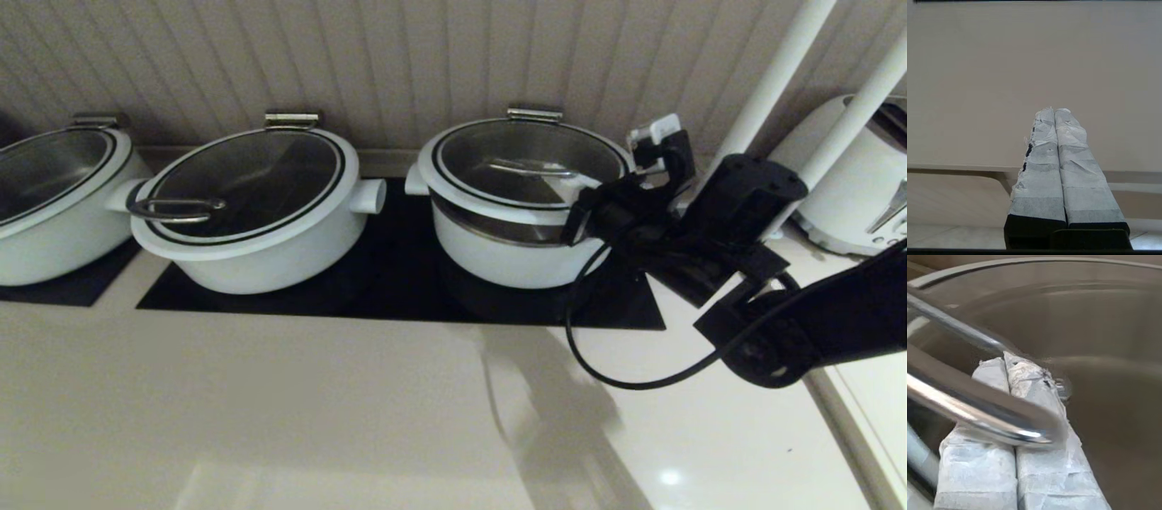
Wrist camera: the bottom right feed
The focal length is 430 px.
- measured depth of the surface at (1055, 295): 0.34 meters.
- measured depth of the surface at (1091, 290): 0.35 meters.
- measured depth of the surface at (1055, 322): 0.35 meters.
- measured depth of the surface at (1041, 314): 0.34 meters.
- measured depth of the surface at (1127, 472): 0.30 meters.
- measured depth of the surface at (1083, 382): 0.36 meters.
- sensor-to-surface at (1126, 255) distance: 0.46 meters.
